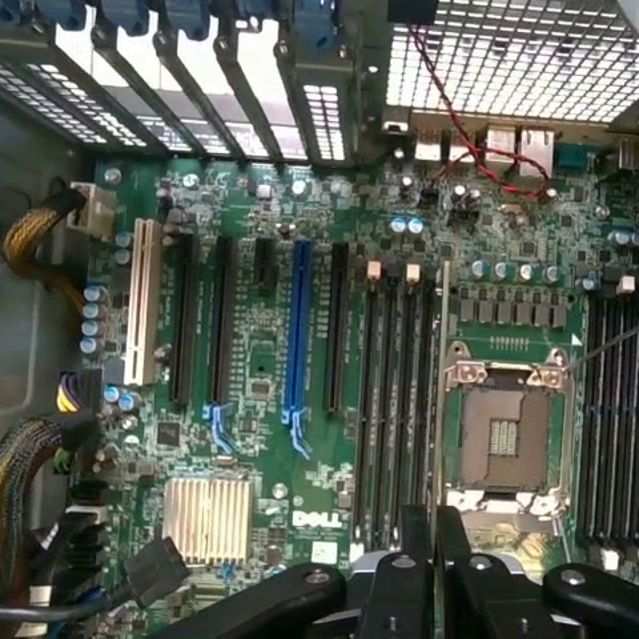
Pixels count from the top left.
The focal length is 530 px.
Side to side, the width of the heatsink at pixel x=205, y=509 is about 1.8in.
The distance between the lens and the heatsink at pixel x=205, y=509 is 10.9in.
